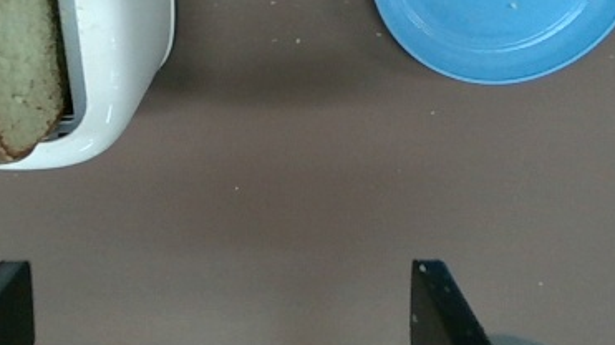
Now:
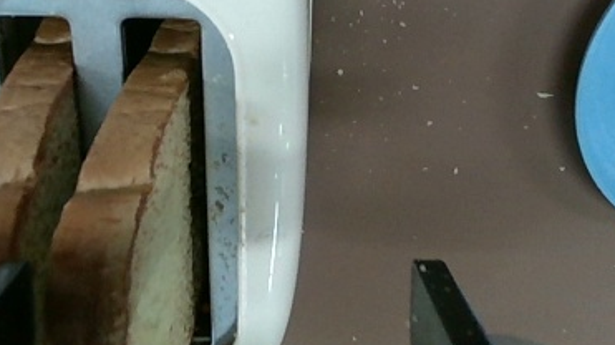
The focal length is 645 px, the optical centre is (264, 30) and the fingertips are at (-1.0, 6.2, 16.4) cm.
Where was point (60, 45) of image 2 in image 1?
out of view
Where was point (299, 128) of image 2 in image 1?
out of view
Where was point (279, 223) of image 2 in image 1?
[108, 21]
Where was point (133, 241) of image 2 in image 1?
out of view
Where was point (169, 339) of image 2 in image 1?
[30, 84]
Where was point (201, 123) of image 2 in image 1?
out of view
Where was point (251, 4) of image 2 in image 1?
out of view
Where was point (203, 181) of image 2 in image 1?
out of view
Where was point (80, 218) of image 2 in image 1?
out of view
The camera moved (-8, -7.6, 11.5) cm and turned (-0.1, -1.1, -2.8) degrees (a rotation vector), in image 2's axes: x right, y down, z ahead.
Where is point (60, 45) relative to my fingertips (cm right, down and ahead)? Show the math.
Match in image 1: out of view, so can't triangulate
Depth by eye ≈ 21.7 cm
Right of the camera = (x - centre x) · depth / focal length = (60 - 264) · 21.7 / 645 = -6.9 cm
Down from the camera = (y - centre y) · depth / focal length = (45 - 30) · 21.7 / 645 = 0.5 cm
Offset = (right, down, depth) - fingertips = (-6.9, 0.5, 21.7) - (-1.0, 6.2, 16.4) = (-5.9, -5.7, 5.3) cm
Would the fingertips close on that exact spot? no
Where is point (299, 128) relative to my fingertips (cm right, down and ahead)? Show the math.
Match in image 1: out of view, so can't triangulate
Depth by eye ≈ 21.4 cm
Right of the camera = (x - centre x) · depth / focal length = (299 - 264) · 21.4 / 645 = 1.2 cm
Down from the camera = (y - centre y) · depth / focal length = (128 - 30) · 21.4 / 645 = 3.3 cm
Offset = (right, down, depth) - fingertips = (1.2, 3.3, 21.4) - (-1.0, 6.2, 16.4) = (2.2, -2.9, 5.0) cm
Would the fingertips close on that exact spot? no
